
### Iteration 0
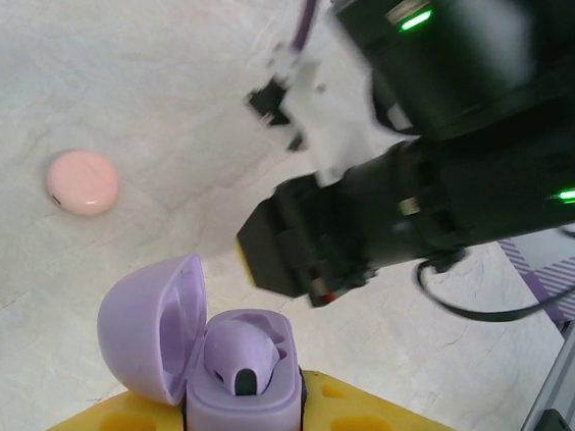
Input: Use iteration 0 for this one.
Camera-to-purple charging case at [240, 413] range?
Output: Approx. 6.0 cm.

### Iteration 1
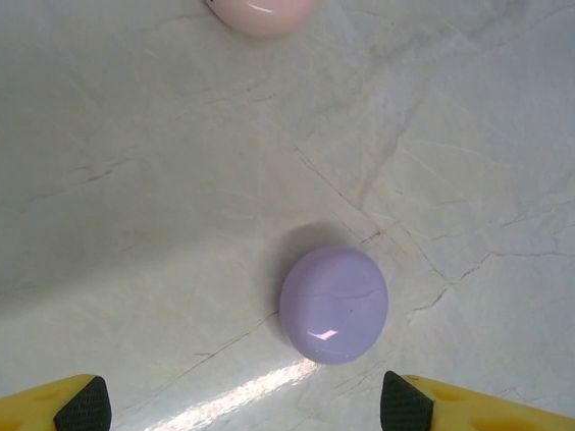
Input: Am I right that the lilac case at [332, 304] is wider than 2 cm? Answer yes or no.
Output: Yes.
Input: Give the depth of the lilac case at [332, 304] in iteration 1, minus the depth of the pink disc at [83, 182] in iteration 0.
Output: -12.2 cm.
